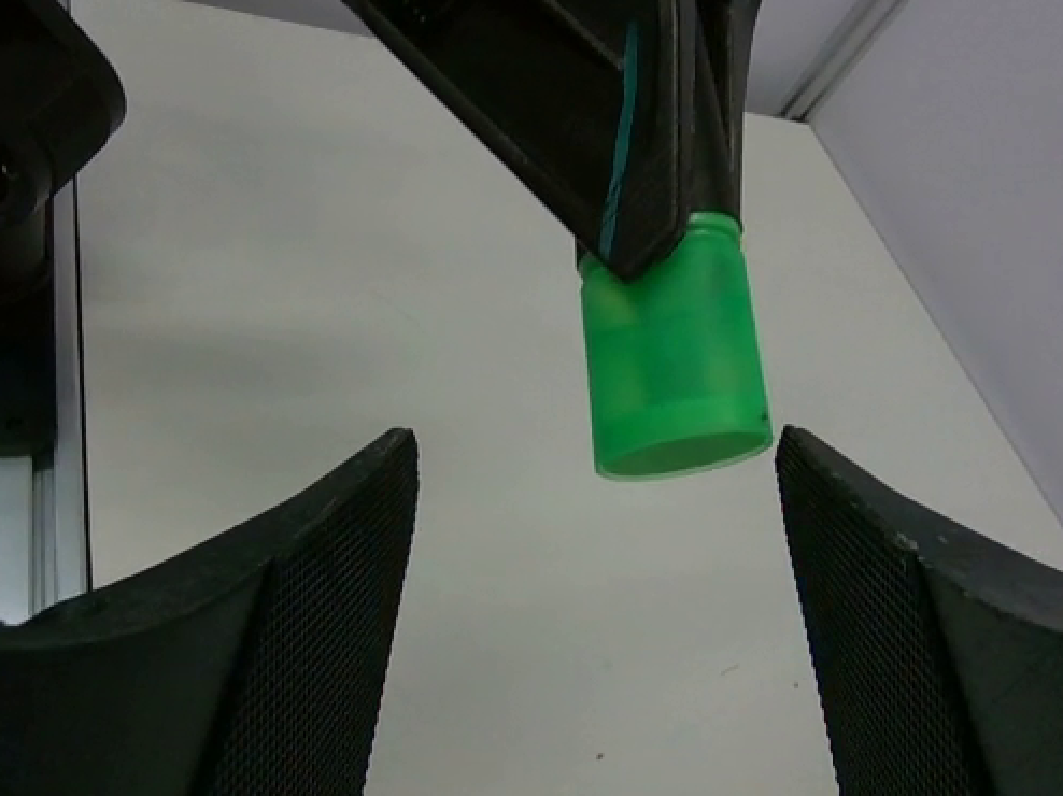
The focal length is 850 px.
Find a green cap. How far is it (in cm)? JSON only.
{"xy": [678, 390], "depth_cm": 11.4}
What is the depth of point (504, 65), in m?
0.14
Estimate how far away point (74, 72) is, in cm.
32.3
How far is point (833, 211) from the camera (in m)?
0.85
